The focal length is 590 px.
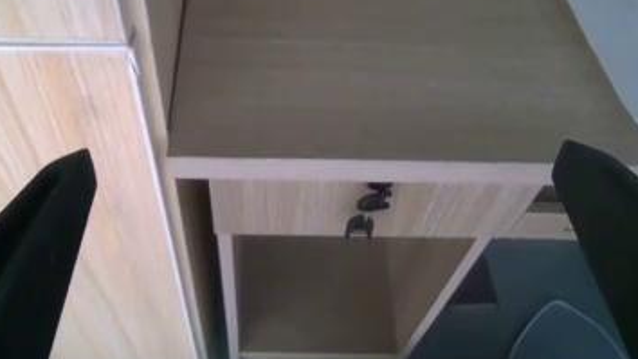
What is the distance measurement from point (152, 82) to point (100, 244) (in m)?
0.218

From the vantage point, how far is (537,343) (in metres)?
1.177

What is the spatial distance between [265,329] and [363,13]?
0.612m

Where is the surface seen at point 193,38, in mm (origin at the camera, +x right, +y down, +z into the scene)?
(-113, -126, 537)

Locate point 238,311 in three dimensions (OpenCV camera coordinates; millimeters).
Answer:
(-112, 186, 833)

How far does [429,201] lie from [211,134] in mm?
209

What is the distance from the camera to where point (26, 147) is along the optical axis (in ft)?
1.440

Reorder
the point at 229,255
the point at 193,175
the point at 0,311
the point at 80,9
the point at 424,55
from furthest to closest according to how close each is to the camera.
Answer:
1. the point at 229,255
2. the point at 424,55
3. the point at 193,175
4. the point at 80,9
5. the point at 0,311

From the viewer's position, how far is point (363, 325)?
1.039m

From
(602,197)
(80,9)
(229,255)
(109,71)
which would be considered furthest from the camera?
(229,255)

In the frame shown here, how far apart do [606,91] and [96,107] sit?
432 mm

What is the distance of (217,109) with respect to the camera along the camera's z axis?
49.3 cm

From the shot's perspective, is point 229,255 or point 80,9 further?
point 229,255

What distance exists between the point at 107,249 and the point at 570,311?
974 millimetres

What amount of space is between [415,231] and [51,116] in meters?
0.355

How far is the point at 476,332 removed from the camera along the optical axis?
1174 mm

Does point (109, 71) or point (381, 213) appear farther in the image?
point (381, 213)

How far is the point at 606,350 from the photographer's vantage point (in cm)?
118.9

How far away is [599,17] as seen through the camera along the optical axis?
0.553m

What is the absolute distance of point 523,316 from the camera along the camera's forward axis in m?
1.205

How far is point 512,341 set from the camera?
3.848ft

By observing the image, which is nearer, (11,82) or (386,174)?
(11,82)

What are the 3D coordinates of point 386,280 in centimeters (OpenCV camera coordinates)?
(12.1, 18.3, 109.1)
